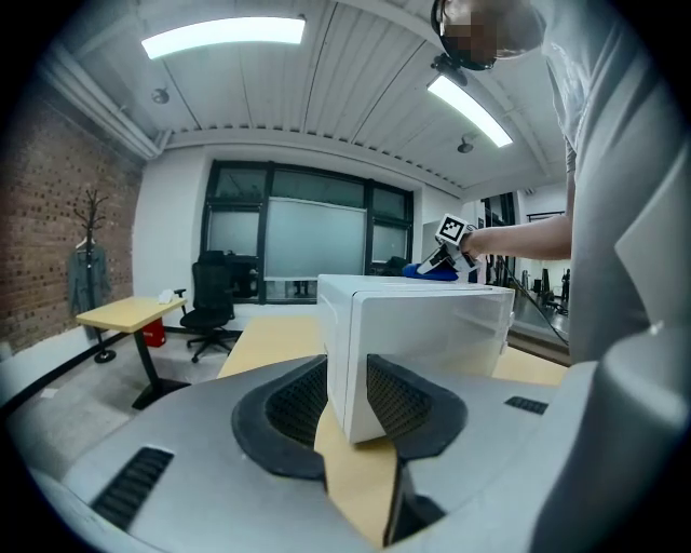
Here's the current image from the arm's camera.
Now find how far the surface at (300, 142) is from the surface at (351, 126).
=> 2.5ft
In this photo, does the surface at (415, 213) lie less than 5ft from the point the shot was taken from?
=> no
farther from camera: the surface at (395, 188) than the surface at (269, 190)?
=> yes
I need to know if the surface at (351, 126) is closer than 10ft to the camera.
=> yes
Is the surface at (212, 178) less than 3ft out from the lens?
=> no
